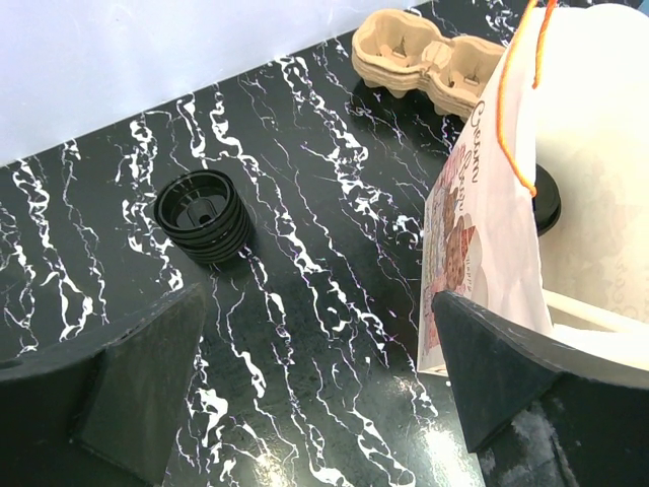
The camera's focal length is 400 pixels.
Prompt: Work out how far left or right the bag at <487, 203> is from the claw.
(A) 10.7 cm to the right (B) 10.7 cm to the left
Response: A

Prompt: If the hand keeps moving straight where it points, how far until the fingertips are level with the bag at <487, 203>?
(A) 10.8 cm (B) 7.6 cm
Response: A

